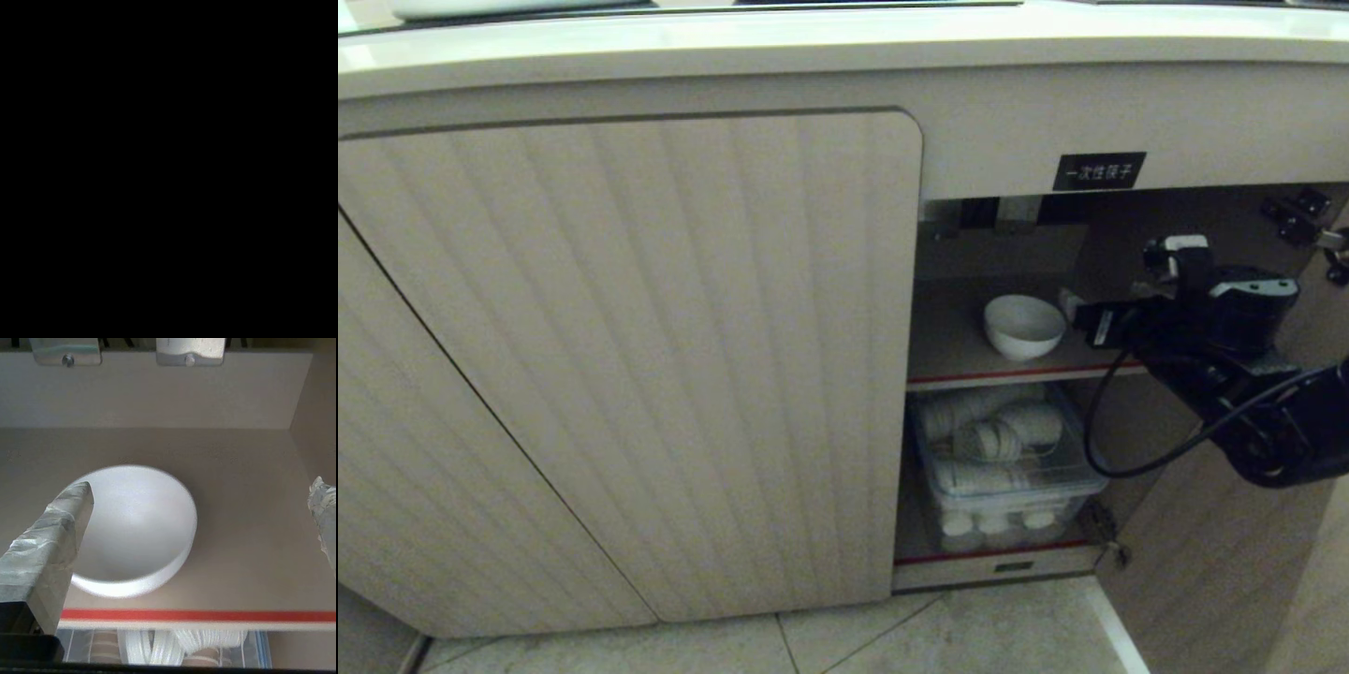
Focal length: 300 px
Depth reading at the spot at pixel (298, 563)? 27.0 centimetres
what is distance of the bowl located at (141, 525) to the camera 28.7 centimetres
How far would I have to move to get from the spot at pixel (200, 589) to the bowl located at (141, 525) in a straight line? 8.1 centimetres
